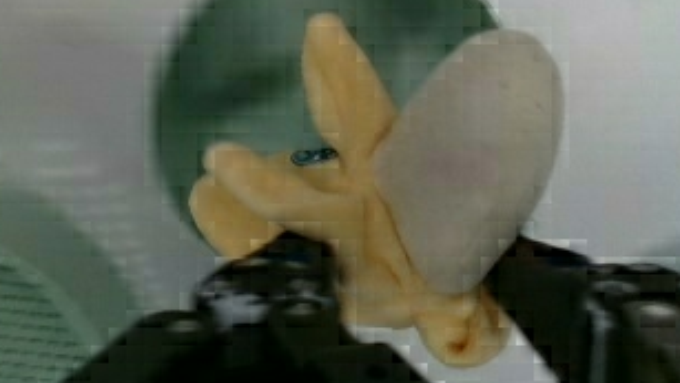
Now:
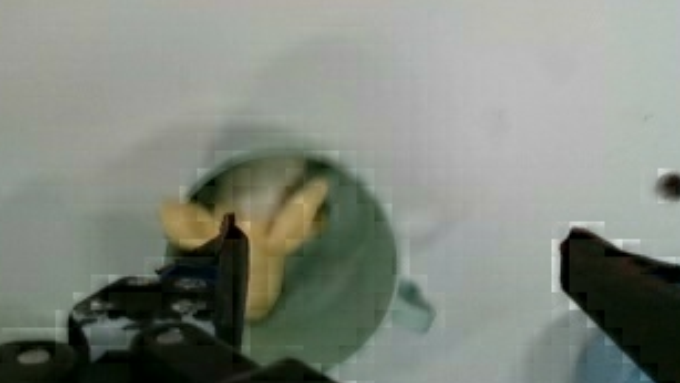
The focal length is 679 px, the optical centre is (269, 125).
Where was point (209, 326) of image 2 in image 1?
on the gripper
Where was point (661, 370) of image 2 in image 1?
on the gripper
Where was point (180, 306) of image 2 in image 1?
on the gripper
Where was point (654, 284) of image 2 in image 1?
on the gripper
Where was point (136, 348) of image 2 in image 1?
on the gripper
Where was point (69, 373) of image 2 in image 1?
on the gripper
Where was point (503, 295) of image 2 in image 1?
out of view
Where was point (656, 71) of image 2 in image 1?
out of view
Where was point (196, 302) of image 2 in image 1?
on the gripper
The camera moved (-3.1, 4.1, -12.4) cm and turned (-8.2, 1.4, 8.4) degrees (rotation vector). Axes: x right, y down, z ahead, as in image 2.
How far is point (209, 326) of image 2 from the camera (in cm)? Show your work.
Match in image 1: it moves with the camera, so can't triangulate
Depth by eye: about 10.7 cm
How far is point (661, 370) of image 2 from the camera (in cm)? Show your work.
Match in image 1: it moves with the camera, so can't triangulate
Depth by eye: about 12.9 cm
